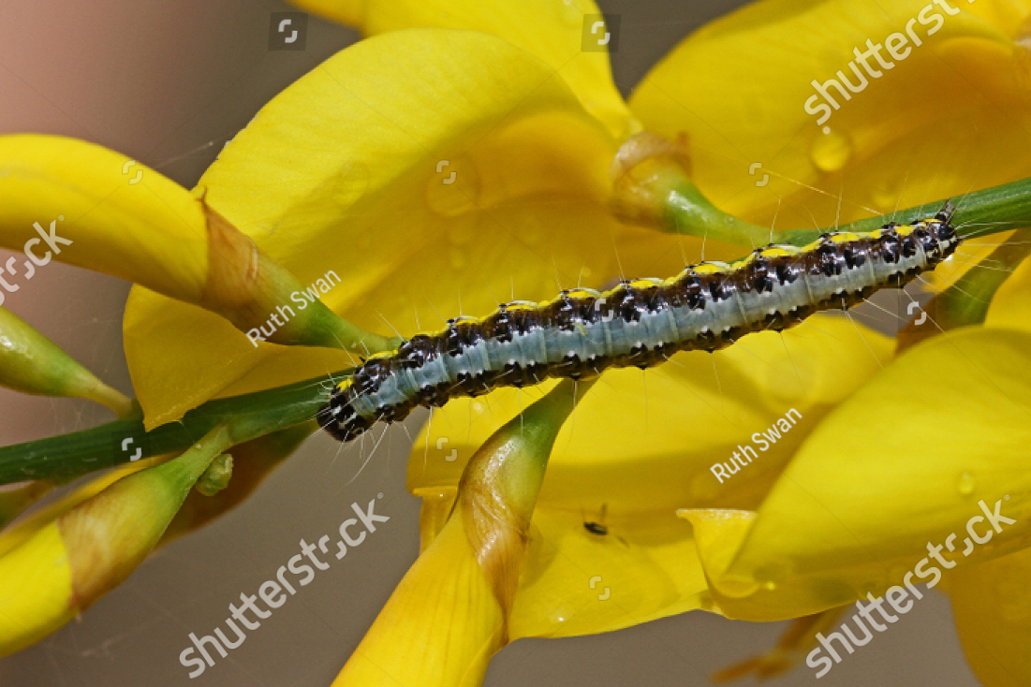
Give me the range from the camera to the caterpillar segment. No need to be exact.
61mm
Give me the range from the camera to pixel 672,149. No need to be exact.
64mm
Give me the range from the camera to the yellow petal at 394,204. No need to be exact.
59mm
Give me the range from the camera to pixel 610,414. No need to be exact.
64mm
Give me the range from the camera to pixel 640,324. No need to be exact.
61mm
